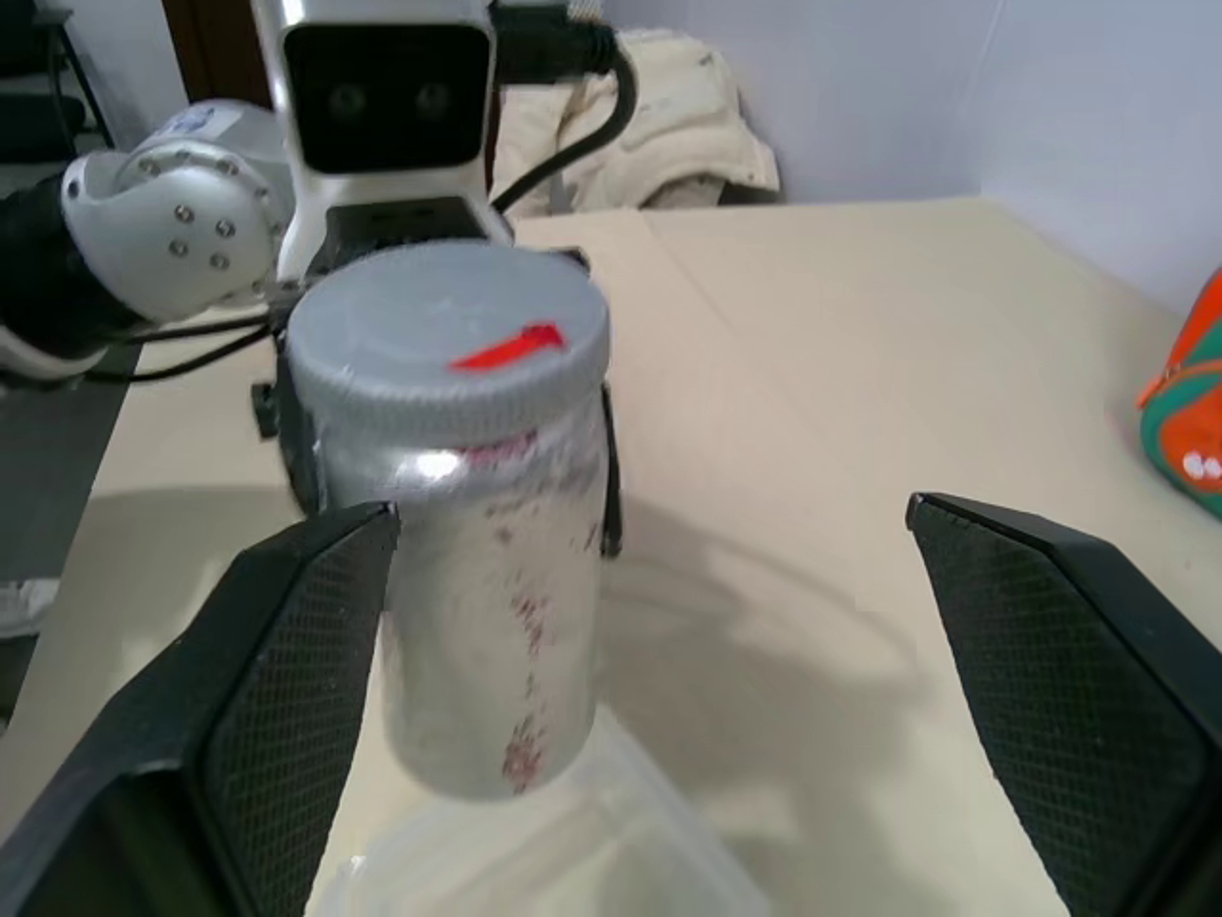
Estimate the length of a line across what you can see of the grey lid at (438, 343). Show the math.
Actual span ≈ 4.6 cm
Endpoints: (289, 343), (608, 343)
Span in the image = 608 - 289 = 319 px
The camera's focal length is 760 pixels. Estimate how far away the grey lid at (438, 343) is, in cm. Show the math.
Distance from the camera = focal length × actual span / span in the image = 760 × 4.6 / 319 = 11.0 cm
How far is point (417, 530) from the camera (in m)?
0.109
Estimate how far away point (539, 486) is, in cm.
11.0
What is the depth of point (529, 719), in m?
0.130
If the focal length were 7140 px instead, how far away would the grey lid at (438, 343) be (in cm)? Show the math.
Distance from the camera = focal length × actual span / span in the image = 7140 × 4.6 / 319 = 103.0 cm
